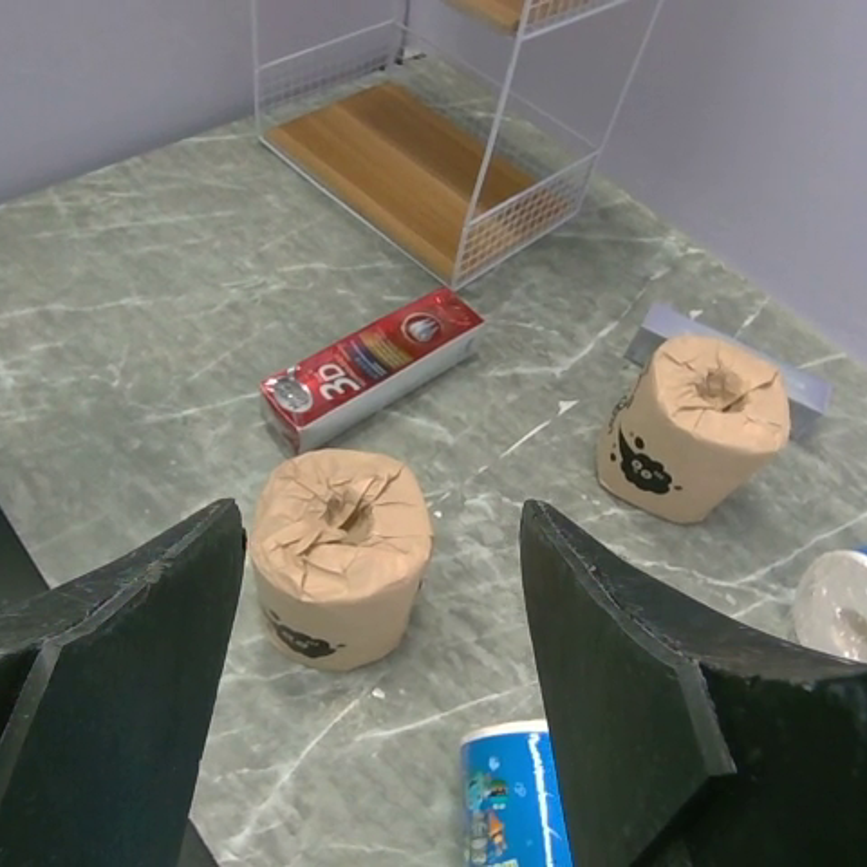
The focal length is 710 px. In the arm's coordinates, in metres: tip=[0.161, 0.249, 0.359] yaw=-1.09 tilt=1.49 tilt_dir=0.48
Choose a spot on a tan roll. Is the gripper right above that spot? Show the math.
Tan roll: pixel (340, 557)
Where the gripper would land: (347, 787)
Offset right in the image: about -0.012 m
Offset up in the image: about 0.098 m
Image right, in the arm's axes = (cos(yaw), sin(yaw)) = (cos(-1.09), sin(-1.09)) = (0.462, -0.887)
Image up, in the arm's axes = (-sin(yaw), cos(yaw)) = (0.887, 0.462)
Move = offset right * image right + offset up * image up = -0.012 * (0.462, -0.887) + 0.098 * (0.887, 0.462) = (0.081, 0.056) m
New position = tip + move = (0.161, 0.249) + (0.081, 0.056) = (0.242, 0.305) m
Length of the move = sqrt(0.081^2 + 0.056^2) = 0.098 m
Lined up (within 0.02 m)? 0.098 >= 0.02, so no
